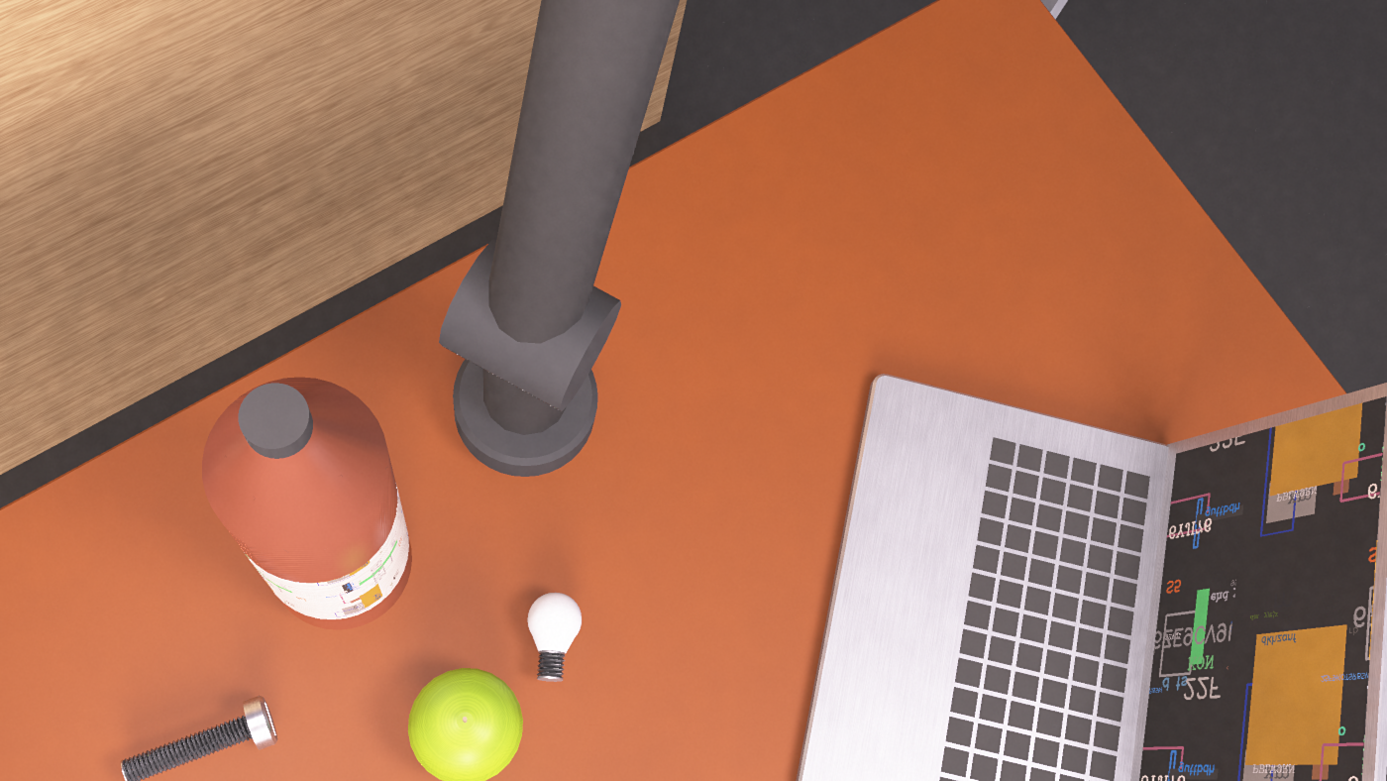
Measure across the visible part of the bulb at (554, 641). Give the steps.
True span: about 5.4 cm
Edges: (554, 593), (554, 681)
Apparent span = 681 - 593 = 88 px
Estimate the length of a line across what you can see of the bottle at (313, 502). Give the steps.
True span: about 8.6 cm
Edges: (245, 554), (386, 448)
Apparent span = sqrt((386 - 245)^2 + (554 - 448)^2) = 176 px
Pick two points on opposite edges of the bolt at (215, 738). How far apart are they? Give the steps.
True span: about 8.9 cm
Edges: (123, 773), (272, 718)
Apparent span = sqrt((272 - 123)^2 + (773 - 718)^2) = 159 px
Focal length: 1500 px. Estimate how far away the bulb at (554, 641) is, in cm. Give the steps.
Distance from the camera = focal length * true span / apparent span = 1500 * 5.4 / 88 = 92.0 cm
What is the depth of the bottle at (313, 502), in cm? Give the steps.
Distance from the camera = focal length * true span / apparent span = 1500 * 8.6 / 176 = 73.3 cm
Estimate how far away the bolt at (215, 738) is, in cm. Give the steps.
Distance from the camera = focal length * true span / apparent span = 1500 * 8.9 / 159 = 84.0 cm
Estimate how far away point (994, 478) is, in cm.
100.3
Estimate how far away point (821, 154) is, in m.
1.077
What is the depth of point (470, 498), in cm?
96.7
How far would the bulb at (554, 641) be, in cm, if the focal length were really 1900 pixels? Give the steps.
Distance from the camera = focal length * true span / apparent span = 1900 * 5.4 / 88 = 116.6 cm
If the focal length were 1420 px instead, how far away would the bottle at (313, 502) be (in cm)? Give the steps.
Distance from the camera = focal length * true span / apparent span = 1420 * 8.6 / 176 = 69.4 cm
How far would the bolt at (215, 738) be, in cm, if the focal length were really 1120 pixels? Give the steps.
Distance from the camera = focal length * true span / apparent span = 1120 * 8.9 / 159 = 62.7 cm
